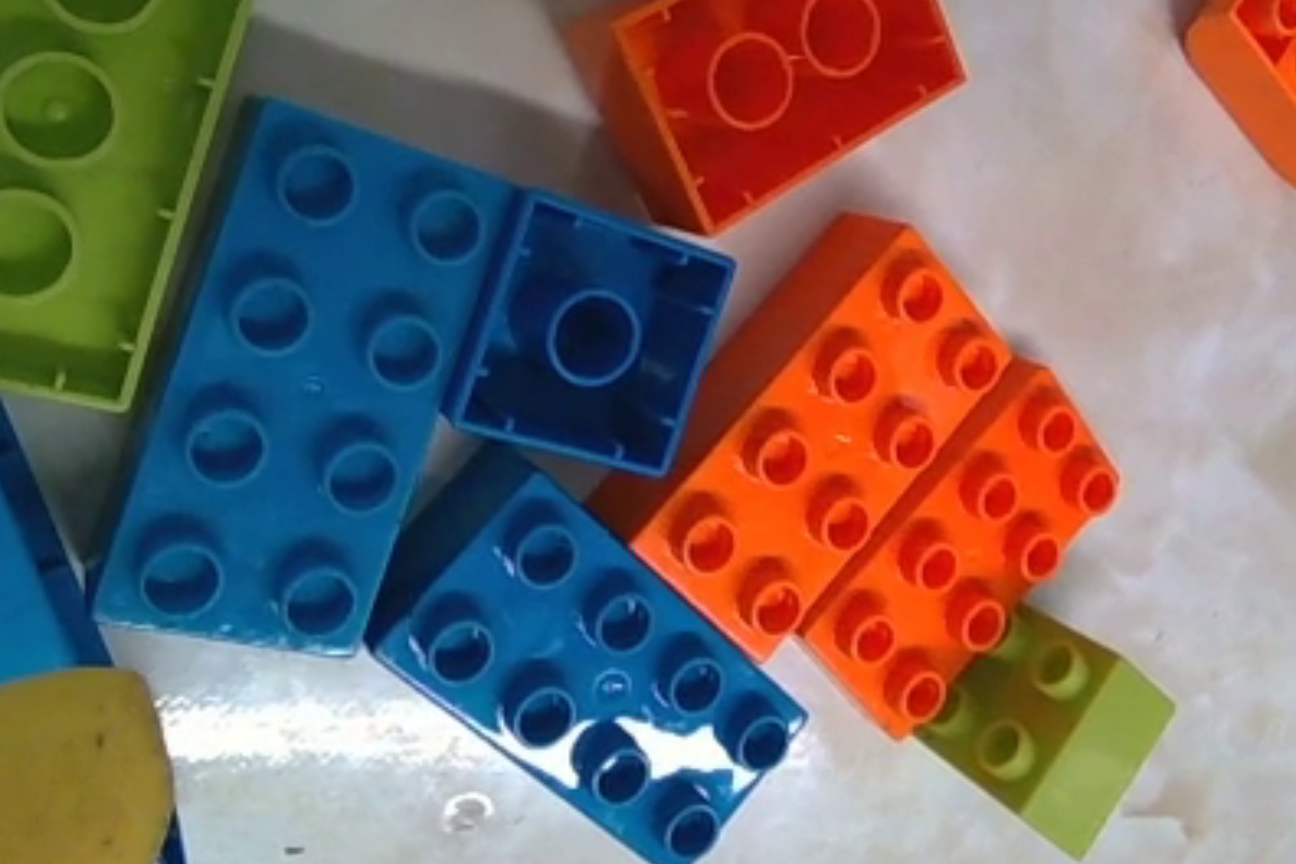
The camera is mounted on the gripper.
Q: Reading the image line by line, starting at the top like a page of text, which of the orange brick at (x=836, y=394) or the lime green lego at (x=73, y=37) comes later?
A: the orange brick
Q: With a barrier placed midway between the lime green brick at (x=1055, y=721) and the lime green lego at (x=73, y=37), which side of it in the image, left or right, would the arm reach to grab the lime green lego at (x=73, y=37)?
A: left
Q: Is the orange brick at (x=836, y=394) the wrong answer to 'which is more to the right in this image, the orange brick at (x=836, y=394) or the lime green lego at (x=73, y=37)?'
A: no
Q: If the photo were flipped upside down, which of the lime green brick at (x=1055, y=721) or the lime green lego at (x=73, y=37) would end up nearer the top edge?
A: the lime green brick
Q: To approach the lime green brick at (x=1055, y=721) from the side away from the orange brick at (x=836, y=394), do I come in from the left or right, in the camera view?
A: right
